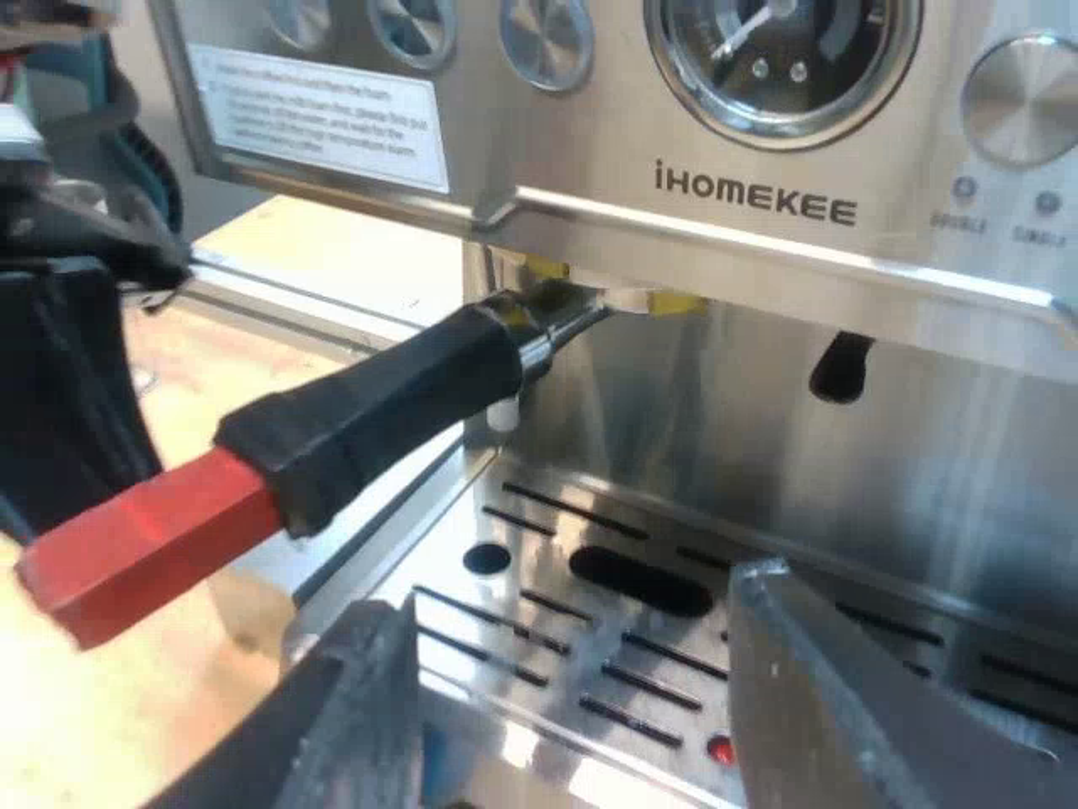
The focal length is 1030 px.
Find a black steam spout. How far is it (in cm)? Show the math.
Location: (839, 363)
Edges: (819, 362), (864, 373)
Size in the image = sqrt((864 - 819)**2 + (373 - 362)**2) = 46 px
Physical size ~ 1.2 cm
Depth = focal length * physical size / size in the image = 1030 * 1.2 / 46 = 26.9 cm
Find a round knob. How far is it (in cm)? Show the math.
Location: (1019, 93)
Edges: (1019, 36), (1019, 169)
Size in the image = 169 - 36 = 133 px
Physical size ~ 2.0 cm
Depth = focal length * physical size / size in the image = 1030 * 2.0 / 133 = 15.5 cm
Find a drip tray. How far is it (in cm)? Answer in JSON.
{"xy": [556, 624], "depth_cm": 36.4}
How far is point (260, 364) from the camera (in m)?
0.593
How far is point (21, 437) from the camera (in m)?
0.230
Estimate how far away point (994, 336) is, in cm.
18.2
